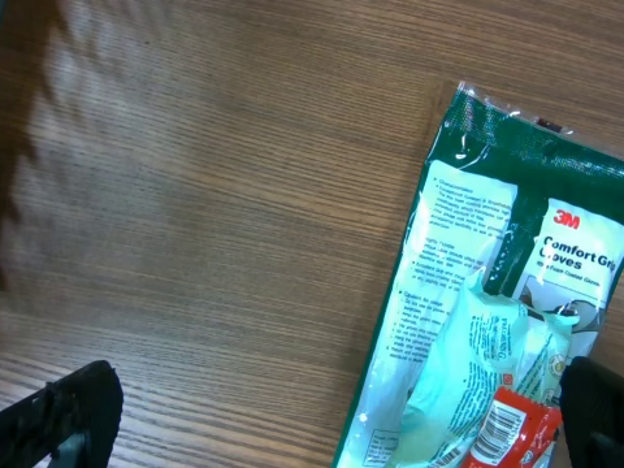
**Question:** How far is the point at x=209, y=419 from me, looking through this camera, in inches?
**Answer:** Roughly 10.0 in.

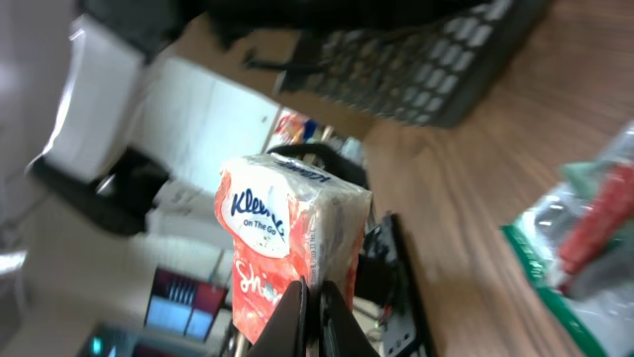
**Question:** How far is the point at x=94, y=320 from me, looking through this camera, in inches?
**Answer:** Roughly 130.5 in.

